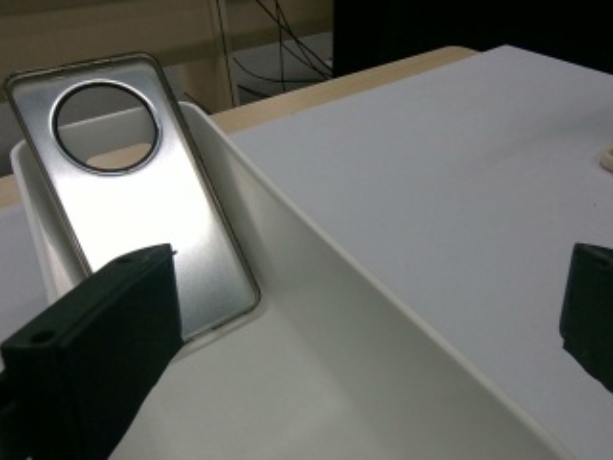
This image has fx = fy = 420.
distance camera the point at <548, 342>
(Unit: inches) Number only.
9.0
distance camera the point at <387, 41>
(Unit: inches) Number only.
57.9
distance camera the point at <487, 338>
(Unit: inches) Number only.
9.1
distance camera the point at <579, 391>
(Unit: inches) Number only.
8.0
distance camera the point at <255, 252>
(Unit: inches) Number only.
9.4
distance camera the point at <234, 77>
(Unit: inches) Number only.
69.0
